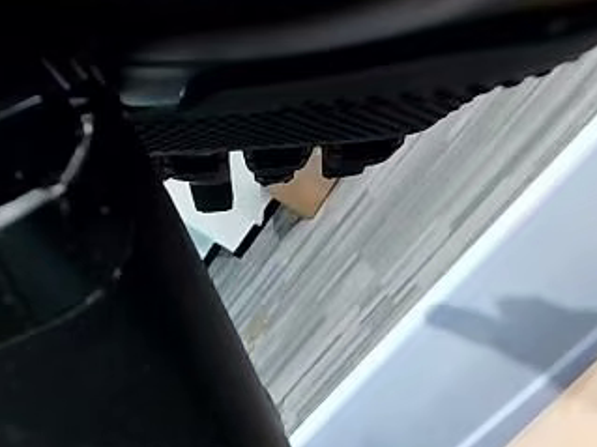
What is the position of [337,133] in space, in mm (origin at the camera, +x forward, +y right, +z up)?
(84, 5, 13)

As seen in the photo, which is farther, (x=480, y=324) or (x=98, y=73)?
(x=480, y=324)

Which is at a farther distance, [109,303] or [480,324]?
[480,324]

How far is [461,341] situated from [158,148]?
0.284 metres

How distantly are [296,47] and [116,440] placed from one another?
44mm

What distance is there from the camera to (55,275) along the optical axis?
0.048 m

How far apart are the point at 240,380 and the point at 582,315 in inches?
11.99

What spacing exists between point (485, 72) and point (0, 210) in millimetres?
53

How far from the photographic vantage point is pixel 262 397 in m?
0.071

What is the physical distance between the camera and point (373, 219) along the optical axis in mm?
1372

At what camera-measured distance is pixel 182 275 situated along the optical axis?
0.198ft

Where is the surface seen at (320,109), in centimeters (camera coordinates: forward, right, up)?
(7.4, 0.2, 1.4)

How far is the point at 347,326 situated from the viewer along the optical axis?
3.997ft

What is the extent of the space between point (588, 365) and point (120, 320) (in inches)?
12.96

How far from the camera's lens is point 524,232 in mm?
308

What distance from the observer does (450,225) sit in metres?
1.125

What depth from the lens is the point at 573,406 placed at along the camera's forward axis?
310mm

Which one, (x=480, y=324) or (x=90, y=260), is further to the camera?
(x=480, y=324)

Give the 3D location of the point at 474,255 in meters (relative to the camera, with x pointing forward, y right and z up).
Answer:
(0.314, 0.090, -0.018)

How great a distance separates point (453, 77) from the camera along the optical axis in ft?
0.225
